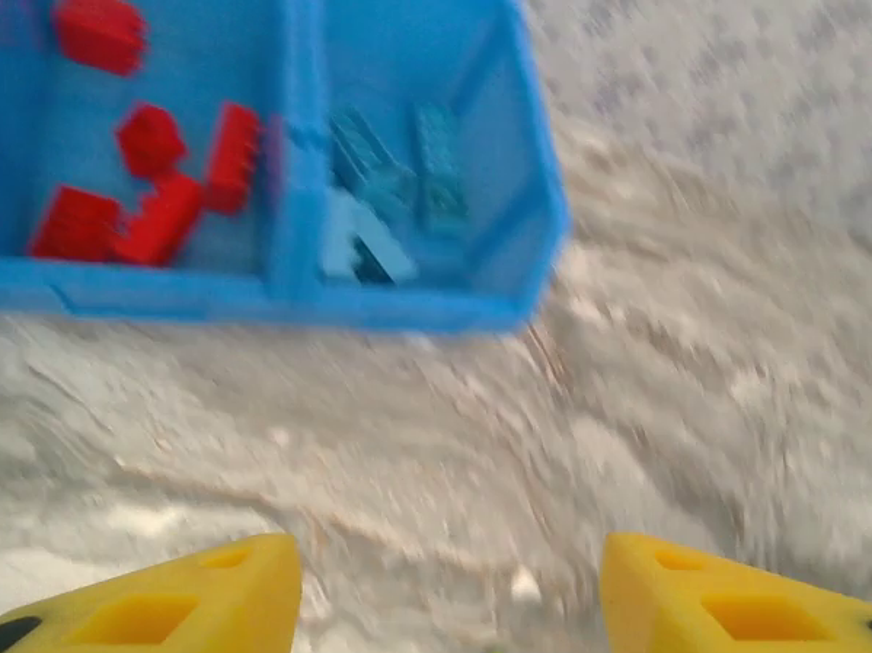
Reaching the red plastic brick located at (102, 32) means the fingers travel 21.6 cm left, 9.9 cm up and 33.2 cm forward.
